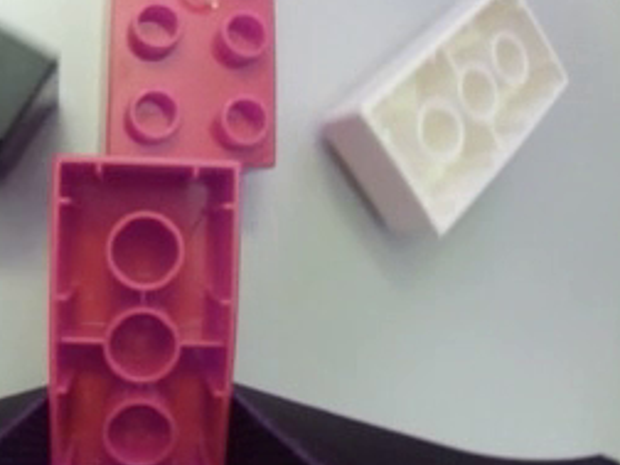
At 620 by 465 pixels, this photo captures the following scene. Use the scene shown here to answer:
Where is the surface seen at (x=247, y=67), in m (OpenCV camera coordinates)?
(-0.011, -0.032, 0.106)

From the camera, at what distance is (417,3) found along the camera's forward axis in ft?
0.46

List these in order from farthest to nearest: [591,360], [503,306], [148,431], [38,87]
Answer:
1. [591,360]
2. [503,306]
3. [148,431]
4. [38,87]

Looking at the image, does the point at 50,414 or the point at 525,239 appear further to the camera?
the point at 525,239

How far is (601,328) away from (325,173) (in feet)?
0.41

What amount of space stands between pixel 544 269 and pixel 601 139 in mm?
55

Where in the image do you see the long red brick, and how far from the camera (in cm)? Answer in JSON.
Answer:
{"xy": [193, 8], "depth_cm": 10.3}

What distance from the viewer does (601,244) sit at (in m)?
0.18

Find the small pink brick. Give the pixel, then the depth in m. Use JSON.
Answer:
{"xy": [141, 316], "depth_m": 0.094}

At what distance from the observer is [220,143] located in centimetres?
10.4

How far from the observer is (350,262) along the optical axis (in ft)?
0.43

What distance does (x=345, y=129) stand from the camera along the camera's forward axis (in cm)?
11.4

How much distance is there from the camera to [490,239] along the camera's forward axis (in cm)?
15.2

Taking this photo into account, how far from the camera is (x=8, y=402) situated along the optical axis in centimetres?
7.7

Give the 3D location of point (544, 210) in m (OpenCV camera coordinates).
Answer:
(0.074, -0.007, 0.163)

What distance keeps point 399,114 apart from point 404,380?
6.7 centimetres

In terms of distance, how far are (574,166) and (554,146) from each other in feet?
0.04

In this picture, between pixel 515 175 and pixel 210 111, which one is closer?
pixel 210 111

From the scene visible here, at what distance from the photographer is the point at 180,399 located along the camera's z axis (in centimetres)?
9.7
